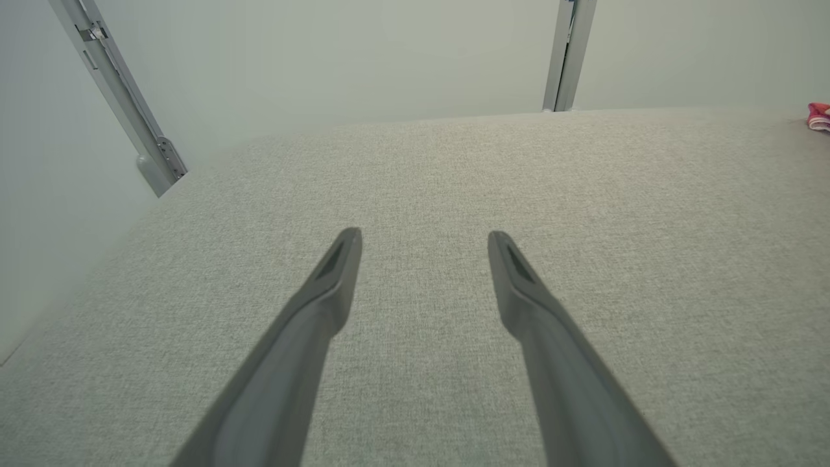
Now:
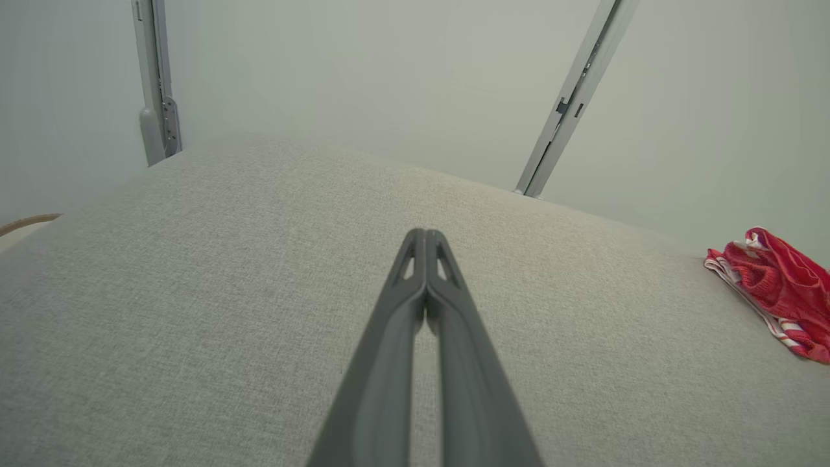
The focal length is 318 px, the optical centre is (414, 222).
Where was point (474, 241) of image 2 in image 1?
[512, 188]
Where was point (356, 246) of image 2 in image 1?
[367, 240]
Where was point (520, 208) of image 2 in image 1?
[557, 128]
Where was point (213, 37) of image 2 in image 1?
[174, 59]
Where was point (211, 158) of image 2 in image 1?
[193, 188]
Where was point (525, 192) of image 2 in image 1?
[555, 107]
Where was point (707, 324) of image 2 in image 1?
out of view
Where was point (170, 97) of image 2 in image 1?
[162, 136]
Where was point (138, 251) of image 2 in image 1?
[124, 324]
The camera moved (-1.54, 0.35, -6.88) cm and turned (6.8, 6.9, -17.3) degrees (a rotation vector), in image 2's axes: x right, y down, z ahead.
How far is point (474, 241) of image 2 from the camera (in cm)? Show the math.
Match in image 1: (512, 188)
Lens distortion: small
With the camera's turn undone = (512, 188) rotated by (-6.8, -6.9, 17.3) degrees = (472, 250)
Parallax in y = 250 - 241 = 9 px, too small to triangulate
Estimated depth: about 34.9 cm
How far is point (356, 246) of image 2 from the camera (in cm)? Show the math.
Match in image 1: (367, 240)
Lens distortion: small
With the camera's turn undone = (367, 240) rotated by (-6.8, -6.9, 17.3) degrees = (318, 257)
Parallax in x = 318 - 356 = -38 px
Pixels from centre = 318 - 414 = -96 px
Depth = (focal length * move right - pixels from centre * move ahead) / parallax = (318 * (-1.54) - (-96) * (-6.88)) / (-38) = (-489.72 - 660.48) / (-38) = -1150.2 / (-38) = 30.3 cm
